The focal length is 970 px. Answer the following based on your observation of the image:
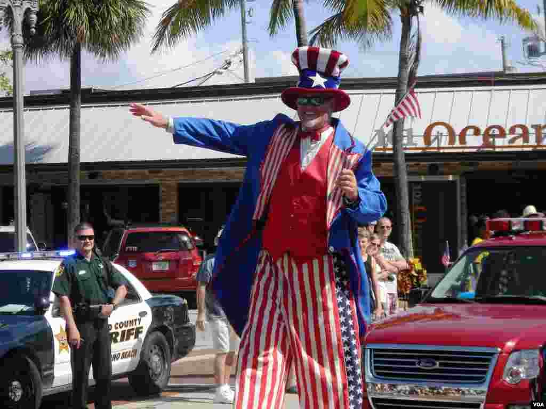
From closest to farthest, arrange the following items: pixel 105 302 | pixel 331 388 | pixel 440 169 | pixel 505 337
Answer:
pixel 331 388
pixel 505 337
pixel 105 302
pixel 440 169

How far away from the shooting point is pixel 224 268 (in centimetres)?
421

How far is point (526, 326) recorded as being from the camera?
5645mm

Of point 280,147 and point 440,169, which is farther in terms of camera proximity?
point 440,169

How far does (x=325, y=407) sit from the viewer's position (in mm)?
3996

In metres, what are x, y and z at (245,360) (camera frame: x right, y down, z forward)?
(-0.12, 0.64, 3.97)

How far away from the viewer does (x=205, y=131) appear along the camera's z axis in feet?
13.6

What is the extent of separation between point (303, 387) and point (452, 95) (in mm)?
21212

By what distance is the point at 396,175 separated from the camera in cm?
1869

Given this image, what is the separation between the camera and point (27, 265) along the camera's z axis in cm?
873

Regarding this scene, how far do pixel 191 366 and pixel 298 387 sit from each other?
7.74m

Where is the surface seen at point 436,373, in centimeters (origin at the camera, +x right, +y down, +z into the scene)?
(96, 99, 566)

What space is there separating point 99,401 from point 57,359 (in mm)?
883

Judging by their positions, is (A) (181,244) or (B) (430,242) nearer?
(A) (181,244)

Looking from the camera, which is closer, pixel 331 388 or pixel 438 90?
pixel 331 388

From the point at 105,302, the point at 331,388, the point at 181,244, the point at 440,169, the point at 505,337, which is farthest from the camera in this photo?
the point at 440,169

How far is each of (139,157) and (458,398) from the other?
2029 centimetres

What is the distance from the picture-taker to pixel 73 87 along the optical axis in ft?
70.9

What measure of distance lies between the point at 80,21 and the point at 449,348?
16456 millimetres

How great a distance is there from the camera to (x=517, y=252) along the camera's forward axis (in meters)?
6.81

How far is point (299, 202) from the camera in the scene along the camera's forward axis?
4027 mm

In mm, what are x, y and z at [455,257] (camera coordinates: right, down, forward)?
(4662, 1354, 24641)

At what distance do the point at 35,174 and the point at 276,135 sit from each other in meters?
23.3
